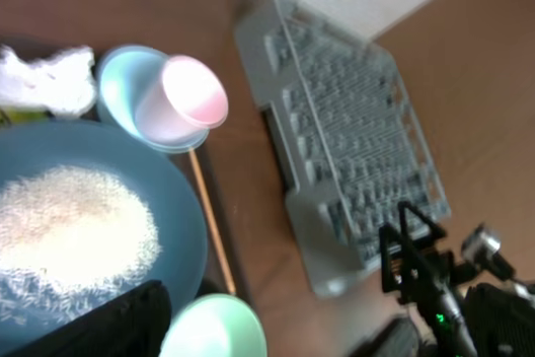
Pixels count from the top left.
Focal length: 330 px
### Which way do you shift the gripper sideways to narrow the gap between it and the small light-blue bowl seen at (129, 69)?
left

### gripper needs to avoid the rice seen at (75, 246) — move left or right?
right

### To be placed on the small light-blue bowl seen at (129, 69), does the rice seen at (75, 246) have to go down or up in the frame?
up

